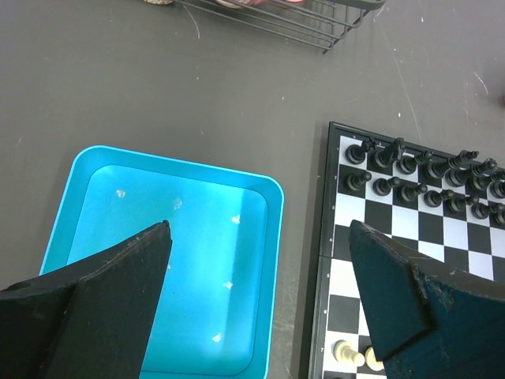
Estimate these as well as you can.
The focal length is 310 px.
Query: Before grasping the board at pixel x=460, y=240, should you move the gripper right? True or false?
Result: true
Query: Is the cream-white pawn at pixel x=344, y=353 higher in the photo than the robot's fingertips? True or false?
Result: false
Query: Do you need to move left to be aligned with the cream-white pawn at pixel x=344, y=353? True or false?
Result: false
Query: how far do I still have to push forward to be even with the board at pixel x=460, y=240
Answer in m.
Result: 0.111 meters
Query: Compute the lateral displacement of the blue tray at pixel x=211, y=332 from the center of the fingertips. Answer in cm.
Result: 4.4 centimeters to the left
